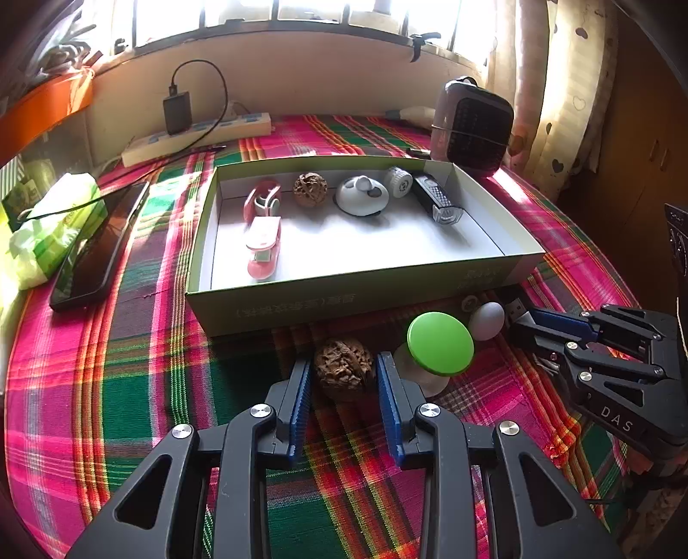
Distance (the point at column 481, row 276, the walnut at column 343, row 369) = 10.9 centimeters
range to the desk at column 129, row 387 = 10.2 centimeters
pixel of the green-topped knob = column 440, row 343
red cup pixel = red cup not found
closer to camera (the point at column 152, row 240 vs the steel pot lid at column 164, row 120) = no steel pot lid visible
